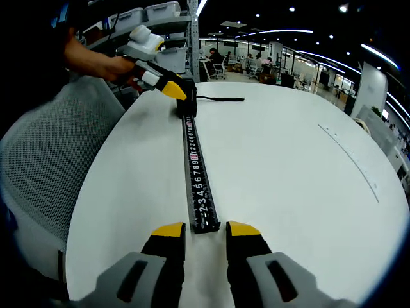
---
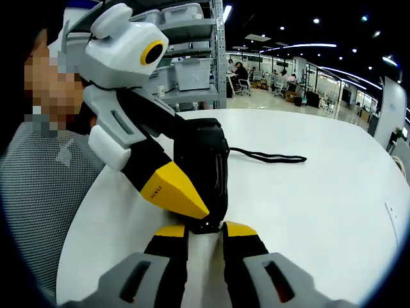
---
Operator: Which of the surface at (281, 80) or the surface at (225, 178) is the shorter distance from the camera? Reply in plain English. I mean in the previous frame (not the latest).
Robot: The surface at (225, 178) sits closer.
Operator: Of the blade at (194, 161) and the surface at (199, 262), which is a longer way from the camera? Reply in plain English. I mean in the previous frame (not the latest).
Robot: The blade at (194, 161) is the farther one.
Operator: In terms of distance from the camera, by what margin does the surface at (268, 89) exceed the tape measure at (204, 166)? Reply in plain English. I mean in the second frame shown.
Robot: I'd say 464.5 cm.
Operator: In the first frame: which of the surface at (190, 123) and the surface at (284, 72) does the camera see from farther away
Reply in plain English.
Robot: Farther: the surface at (284, 72)
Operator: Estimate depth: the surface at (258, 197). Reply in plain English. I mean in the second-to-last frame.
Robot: It's 14.8 cm away.
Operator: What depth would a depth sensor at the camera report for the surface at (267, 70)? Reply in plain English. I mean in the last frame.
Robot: Roughly 472.7 cm.
